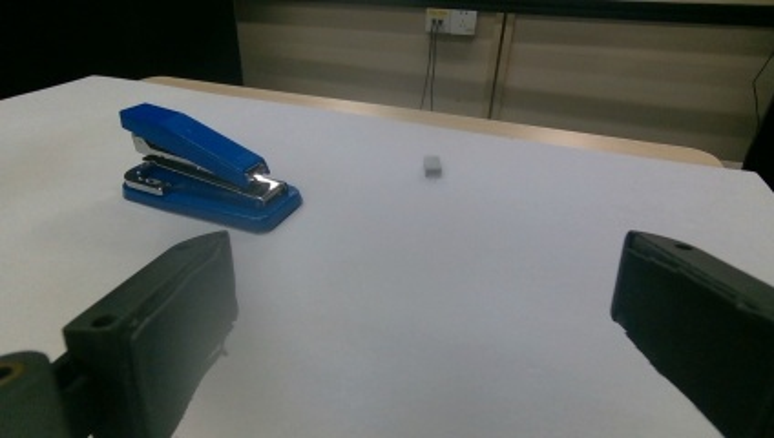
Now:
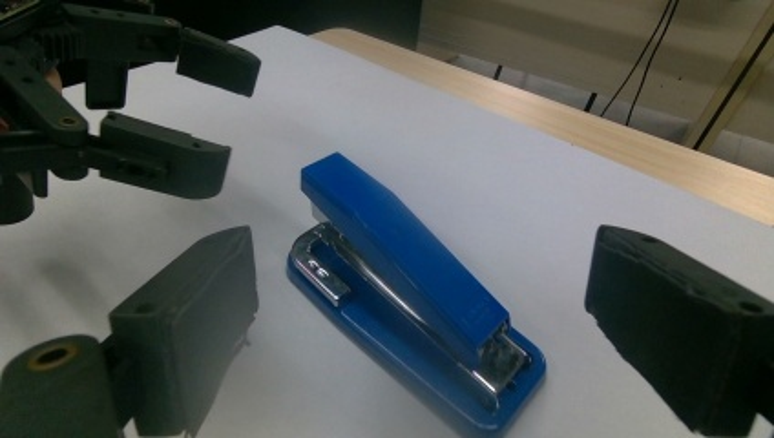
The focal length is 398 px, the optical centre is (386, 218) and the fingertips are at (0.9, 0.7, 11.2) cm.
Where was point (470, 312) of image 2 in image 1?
[236, 158]
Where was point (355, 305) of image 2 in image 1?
[177, 193]
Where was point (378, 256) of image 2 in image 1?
[176, 144]
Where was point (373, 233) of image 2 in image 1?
[172, 131]
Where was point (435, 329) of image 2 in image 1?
[221, 177]
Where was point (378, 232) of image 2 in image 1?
[176, 130]
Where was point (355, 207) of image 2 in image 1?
[158, 121]
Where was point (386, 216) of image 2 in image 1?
[181, 123]
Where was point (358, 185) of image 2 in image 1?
[161, 113]
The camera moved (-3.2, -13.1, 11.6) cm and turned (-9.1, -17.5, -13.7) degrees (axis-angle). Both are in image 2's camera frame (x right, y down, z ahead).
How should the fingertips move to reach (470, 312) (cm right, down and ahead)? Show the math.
Match in image 1: (236, 158)
Lens distortion: small
Corrected for the turn = (236, 158) rotated by (9.1, 17.5, 13.7) degrees = (385, 77)
Parallax in y = 77 - 312 = -235 px
Pixels from centre = 77 - 218 = -141 px
Depth = (focal length * move down - pixels from centre * move ahead) / parallax = (398 * (-13.1) - (-141) * 11.6) / (-235) = (-5213.8 - (-1635.6)) / (-235) = -3578.2 / (-235) = 15.2 cm
Right of the camera = (x - centre x) * depth / focal length = (470 - 386) * 15.2 / 398 = 3.2 cm
Down from the camera = (y - centre y) * depth / focal length = (312 - 218) * 15.2 / 398 = 3.6 cm
Offset = (right, down, depth) - fingertips = (3.2, 3.6, 15.2) - (0.9, 0.7, 11.2) = (2.3, 2.9, 4.0) cm
Between the fingers? no
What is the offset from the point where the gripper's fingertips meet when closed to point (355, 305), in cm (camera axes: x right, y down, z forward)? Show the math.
Match in image 1: (177, 193)
Lens distortion: small
Corrected for the turn = (177, 193) rotated by (9.1, 17.5, 13.7) degrees = (328, 102)
Parallax in y = 102 - 305 = -203 px
Pixels from centre = 102 - 218 = -116 px
Depth = (focal length * move down - pixels from centre * move ahead) / parallax = (398 * (-13.1) - (-116) * 11.6) / (-203) = (-5213.8 - (-1345.6)) / (-203) = -3868.2 / (-203) = 19.1 cm
Right of the camera = (x - centre x) * depth / focal length = (355 - 386) * 19.1 / 398 = -1.5 cm
Down from the camera = (y - centre y) * depth / focal length = (305 - 218) * 19.1 / 398 = 4.2 cm
Offset = (right, down, depth) - fingertips = (-1.5, 4.2, 19.1) - (0.9, 0.7, 11.2) = (-2.4, 3.5, 7.9) cm
Between the fingers? no
